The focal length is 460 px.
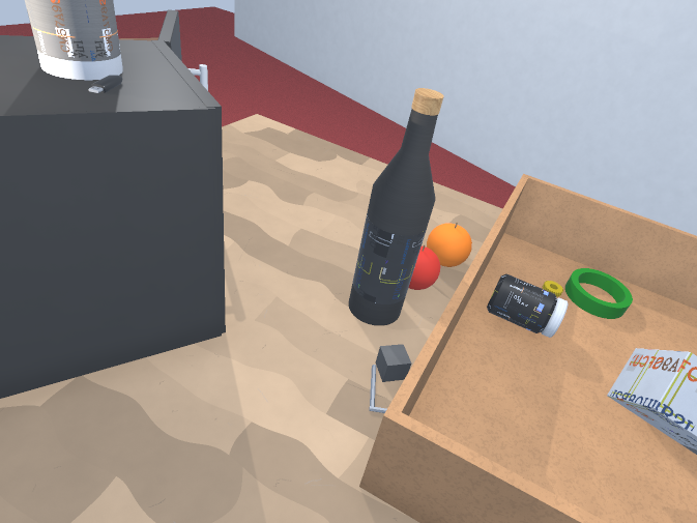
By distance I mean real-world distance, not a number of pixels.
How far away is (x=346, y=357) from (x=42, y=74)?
41.3 cm

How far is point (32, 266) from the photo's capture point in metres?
0.404

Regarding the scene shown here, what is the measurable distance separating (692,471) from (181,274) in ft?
2.016

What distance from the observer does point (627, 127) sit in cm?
248.7

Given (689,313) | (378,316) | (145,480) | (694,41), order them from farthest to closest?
(694,41), (689,313), (378,316), (145,480)

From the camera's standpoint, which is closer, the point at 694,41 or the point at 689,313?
the point at 689,313

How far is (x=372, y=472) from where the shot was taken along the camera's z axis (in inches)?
16.59

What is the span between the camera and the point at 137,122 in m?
0.379

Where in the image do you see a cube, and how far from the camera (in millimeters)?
(393,362), 538 millimeters

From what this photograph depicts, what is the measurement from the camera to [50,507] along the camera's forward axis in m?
0.392

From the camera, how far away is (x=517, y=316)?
25.11 inches

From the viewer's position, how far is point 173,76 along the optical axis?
1.477ft

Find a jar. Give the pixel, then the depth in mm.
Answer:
[527,306], 629 mm

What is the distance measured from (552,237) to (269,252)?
0.510 meters

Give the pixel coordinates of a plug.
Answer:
(106, 84)

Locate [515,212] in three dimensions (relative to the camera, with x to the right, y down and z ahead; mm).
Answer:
(309, -90, 849)

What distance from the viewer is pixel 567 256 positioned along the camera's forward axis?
33.06 inches

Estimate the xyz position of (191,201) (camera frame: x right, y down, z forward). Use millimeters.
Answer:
(-148, -56, 444)

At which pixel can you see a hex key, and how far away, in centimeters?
(373, 393), 53.0 centimeters

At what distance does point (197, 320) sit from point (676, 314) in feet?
2.482

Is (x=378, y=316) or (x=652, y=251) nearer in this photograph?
(x=378, y=316)
